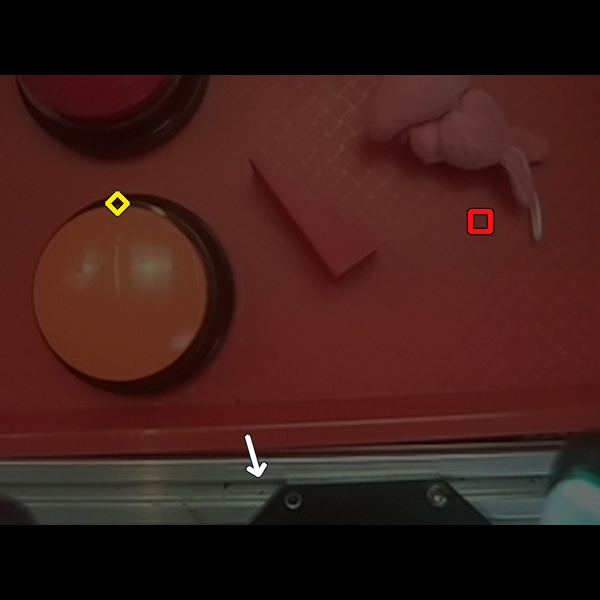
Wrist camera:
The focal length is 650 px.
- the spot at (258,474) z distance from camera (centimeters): 28.3
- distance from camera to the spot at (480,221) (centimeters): 28.8
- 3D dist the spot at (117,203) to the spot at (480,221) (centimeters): 15.7
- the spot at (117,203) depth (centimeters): 26.8
